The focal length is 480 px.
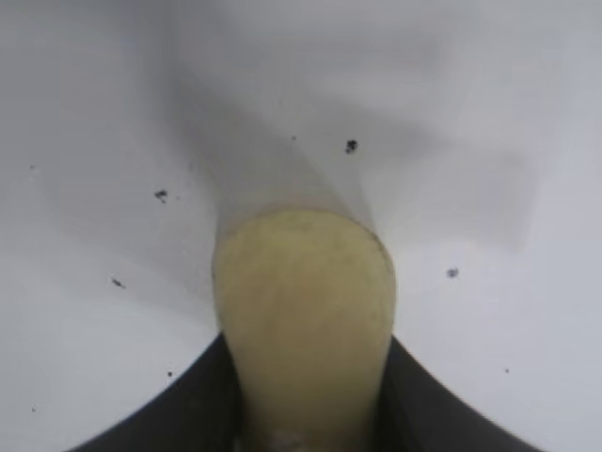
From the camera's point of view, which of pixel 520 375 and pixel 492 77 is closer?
pixel 492 77

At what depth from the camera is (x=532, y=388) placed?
144 millimetres

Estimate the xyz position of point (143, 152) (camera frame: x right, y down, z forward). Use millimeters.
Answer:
(-37, -15, 112)

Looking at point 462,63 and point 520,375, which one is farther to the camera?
point 520,375

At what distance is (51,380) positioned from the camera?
14.6cm

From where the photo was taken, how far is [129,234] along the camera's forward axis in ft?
0.399

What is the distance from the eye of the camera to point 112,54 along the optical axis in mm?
103

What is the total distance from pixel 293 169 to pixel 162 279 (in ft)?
0.154

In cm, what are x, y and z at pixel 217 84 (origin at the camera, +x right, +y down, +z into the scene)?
(-1.9, -2.8, 10.5)

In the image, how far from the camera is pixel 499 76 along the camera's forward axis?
0.105m

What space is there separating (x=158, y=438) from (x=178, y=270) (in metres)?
0.063

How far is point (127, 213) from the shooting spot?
119mm

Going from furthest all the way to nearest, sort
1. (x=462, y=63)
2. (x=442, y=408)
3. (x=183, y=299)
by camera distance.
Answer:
(x=183, y=299) > (x=462, y=63) > (x=442, y=408)

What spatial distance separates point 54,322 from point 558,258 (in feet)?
0.453

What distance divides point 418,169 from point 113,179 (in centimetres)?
7.2

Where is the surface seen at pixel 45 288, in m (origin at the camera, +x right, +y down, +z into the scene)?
(-0.070, 0.020, 0.133)

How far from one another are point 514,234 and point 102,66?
0.105 m

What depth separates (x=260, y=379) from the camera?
8.8 centimetres

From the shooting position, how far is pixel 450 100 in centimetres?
10.6

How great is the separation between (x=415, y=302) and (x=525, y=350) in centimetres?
3.7

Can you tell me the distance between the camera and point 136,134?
110 millimetres

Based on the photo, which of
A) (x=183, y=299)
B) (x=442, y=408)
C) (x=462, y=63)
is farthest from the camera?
(x=183, y=299)

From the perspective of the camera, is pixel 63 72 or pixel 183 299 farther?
pixel 183 299
